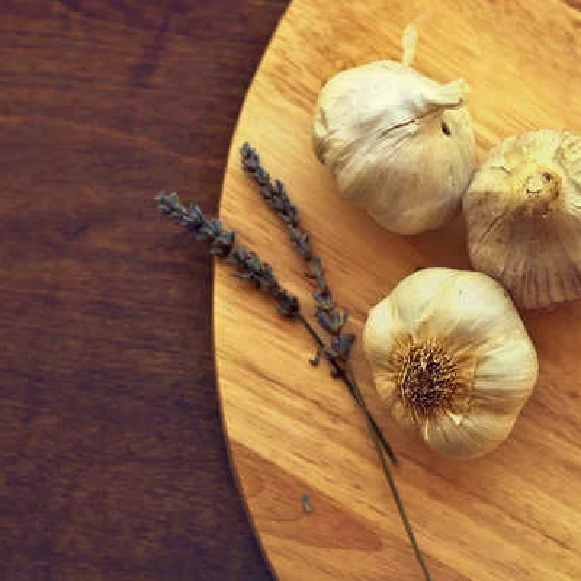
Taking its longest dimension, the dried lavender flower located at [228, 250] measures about 0.06 m.
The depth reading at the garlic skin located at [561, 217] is 0.34 m.
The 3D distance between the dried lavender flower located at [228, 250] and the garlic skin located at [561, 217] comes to 0.10 m.
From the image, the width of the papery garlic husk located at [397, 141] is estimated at 0.05 m.
